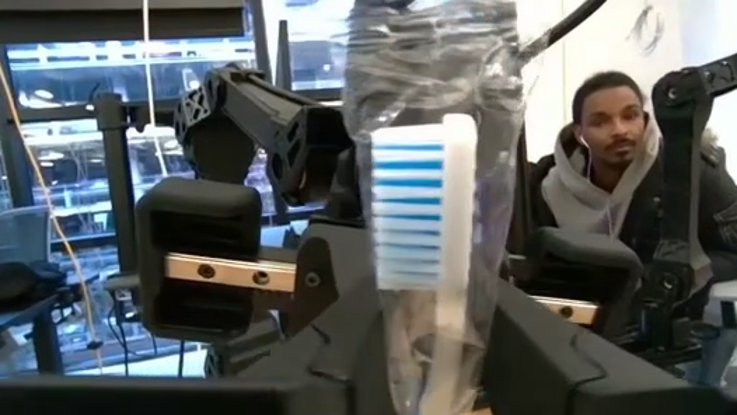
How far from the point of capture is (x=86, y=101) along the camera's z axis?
9.487ft

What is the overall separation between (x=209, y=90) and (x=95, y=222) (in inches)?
118.98

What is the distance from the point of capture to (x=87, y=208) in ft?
9.825

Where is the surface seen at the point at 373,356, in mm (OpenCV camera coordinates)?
(1, 24, 73)

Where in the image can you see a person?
(614, 164)

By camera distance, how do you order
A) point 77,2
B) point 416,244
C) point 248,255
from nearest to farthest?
point 416,244 → point 248,255 → point 77,2

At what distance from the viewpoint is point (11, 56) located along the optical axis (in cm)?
275.9

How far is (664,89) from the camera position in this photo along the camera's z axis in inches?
24.92

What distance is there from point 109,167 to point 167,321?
3.218ft

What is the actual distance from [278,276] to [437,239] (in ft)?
0.365

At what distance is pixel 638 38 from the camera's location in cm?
277.5

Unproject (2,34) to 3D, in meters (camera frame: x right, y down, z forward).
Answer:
(-2.123, -1.004, 2.701)

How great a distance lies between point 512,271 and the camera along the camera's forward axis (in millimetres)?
176

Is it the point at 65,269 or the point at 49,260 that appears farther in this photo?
the point at 49,260

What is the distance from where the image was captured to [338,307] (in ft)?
0.269

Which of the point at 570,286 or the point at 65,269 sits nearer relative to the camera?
the point at 570,286

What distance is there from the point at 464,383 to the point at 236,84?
404 mm

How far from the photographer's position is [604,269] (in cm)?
17.7
